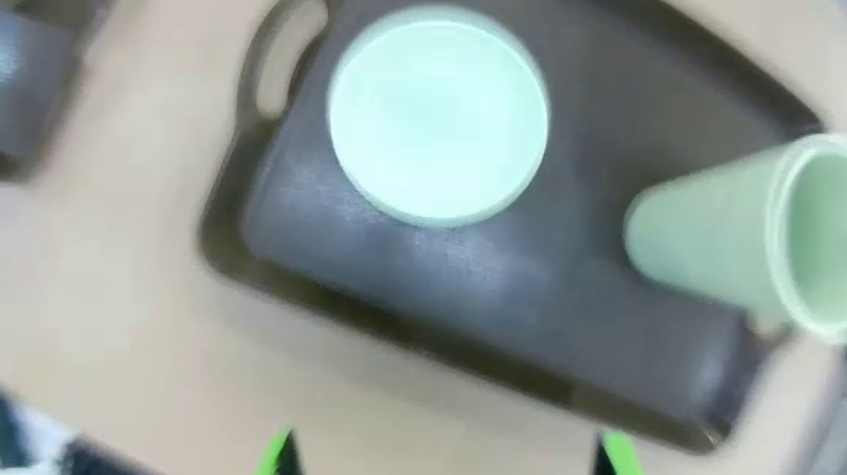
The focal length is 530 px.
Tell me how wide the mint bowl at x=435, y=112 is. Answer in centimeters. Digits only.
11.9
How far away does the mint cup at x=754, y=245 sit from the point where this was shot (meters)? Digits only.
0.187
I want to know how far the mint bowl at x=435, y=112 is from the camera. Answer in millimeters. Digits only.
286
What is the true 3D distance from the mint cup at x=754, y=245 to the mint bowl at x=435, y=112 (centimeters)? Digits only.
18.2
